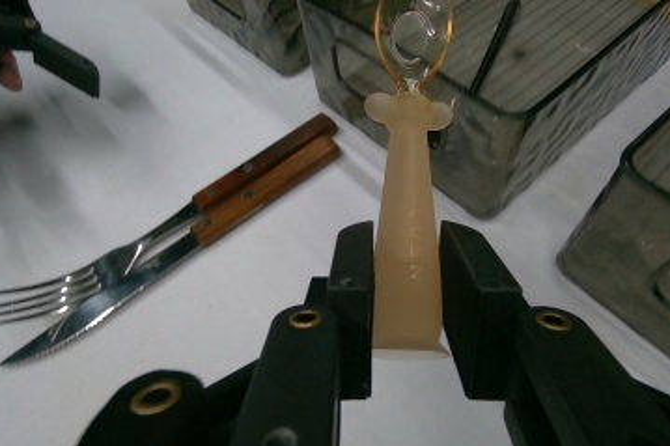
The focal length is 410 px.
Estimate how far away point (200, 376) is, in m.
0.189
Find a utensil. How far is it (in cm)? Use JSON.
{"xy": [318, 153], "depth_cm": 24.2}
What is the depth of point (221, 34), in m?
0.339
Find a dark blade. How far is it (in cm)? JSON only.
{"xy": [105, 303], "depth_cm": 21.0}
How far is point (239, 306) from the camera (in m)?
0.205
